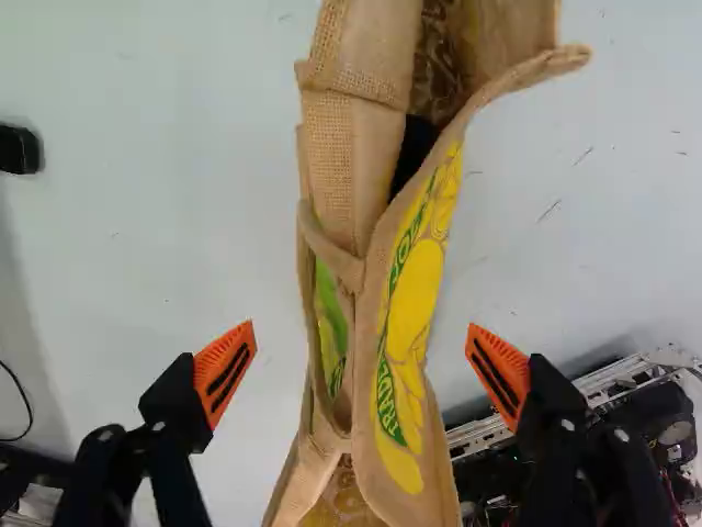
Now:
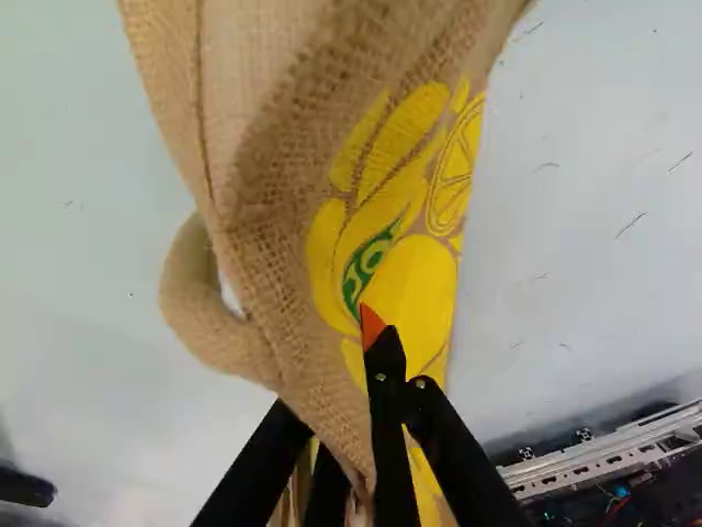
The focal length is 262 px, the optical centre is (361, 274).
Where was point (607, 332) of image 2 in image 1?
[548, 298]
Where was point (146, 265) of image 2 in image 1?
[176, 274]
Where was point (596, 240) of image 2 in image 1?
[522, 225]
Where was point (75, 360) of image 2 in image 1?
[123, 355]
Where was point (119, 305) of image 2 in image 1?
[157, 307]
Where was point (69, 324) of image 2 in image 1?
[118, 326]
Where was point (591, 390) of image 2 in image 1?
[545, 349]
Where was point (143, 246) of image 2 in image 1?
[173, 260]
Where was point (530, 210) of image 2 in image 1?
[464, 206]
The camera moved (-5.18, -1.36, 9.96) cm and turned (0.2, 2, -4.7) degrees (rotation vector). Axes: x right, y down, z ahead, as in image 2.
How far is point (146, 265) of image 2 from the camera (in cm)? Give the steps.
Match in image 1: (176, 274)
Lens distortion: small
Without the rotation = (176, 274) rotated by (-0.2, -2, 4.7) degrees = (163, 259)
Shift in x = 163 − 146 = 17 px
Pixels from centre = 163 − 361 = -198 px
Depth = (focal length × move right − pixels from centre × move ahead) / shift = (262 × (-5.18) − (-198) × 9.96) / 17 = (-1357.16 − (-1972.08)) / 17 = 614.92 / 17 = 36.2 cm
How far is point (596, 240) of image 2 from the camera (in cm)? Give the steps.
Match in image 1: (522, 225)
Lens distortion: small
Without the rotation = (522, 225) rotated by (-0.2, -2, 4.7) degrees = (513, 240)
Shift in x = 513 − 596 = -83 px
Pixels from centre = 513 − 361 = 152 px
Depth = (focal length × move right − pixels from centre × move ahead) / shift = (262 × (-5.18) − 152 × 9.96) / (-83) = (-1357.16 − 1513.92) / (-83) = -2871.08 / (-83) = 34.6 cm
